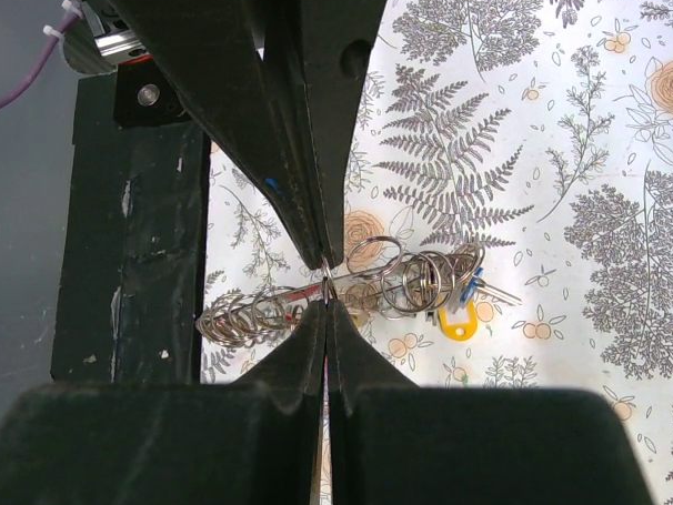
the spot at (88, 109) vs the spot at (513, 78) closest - The spot at (513, 78).
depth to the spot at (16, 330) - 34.5 centimeters.
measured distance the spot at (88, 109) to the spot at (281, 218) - 33.2 centimeters.
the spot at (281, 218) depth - 13.9 centimeters.
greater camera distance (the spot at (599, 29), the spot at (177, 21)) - The spot at (599, 29).
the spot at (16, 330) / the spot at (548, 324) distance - 39.8 centimeters.
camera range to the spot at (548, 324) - 27.3 centimeters.
